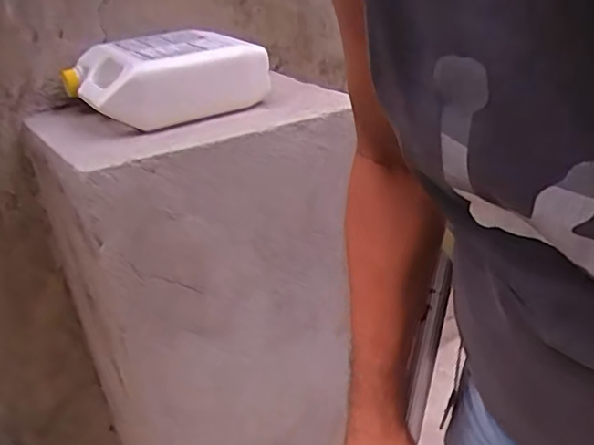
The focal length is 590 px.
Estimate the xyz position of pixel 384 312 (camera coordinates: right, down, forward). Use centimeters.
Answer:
(7.2, 7.4, 48.3)

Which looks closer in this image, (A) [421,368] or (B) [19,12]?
(A) [421,368]

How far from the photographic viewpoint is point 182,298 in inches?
33.00

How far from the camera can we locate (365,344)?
19.31 inches

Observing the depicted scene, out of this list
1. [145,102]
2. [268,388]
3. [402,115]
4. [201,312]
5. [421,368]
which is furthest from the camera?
[268,388]

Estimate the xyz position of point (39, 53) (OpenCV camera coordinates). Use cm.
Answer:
(-37.6, -24.7, 86.4)

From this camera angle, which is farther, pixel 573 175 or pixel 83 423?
pixel 83 423

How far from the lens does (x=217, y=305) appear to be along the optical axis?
0.885 metres

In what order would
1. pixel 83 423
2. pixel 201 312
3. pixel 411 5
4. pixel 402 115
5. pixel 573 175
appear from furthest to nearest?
pixel 83 423, pixel 201 312, pixel 402 115, pixel 411 5, pixel 573 175

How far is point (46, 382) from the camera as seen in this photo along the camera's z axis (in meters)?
1.063

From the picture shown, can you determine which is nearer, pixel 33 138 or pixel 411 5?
pixel 411 5

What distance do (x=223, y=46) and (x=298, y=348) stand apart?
50.7 centimetres

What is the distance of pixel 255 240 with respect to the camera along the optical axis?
88.1cm

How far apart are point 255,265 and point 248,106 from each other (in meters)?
0.245

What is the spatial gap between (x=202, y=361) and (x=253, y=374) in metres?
0.108

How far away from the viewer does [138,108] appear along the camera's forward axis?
791 mm

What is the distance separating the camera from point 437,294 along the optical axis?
0.529m

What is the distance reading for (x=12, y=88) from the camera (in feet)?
2.846

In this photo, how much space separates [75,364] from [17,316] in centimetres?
15.2

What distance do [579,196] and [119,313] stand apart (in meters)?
0.696

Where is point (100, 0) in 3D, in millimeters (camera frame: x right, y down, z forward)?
(-309, -350, 930)

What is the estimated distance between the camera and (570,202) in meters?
0.227

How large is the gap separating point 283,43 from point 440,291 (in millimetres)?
757
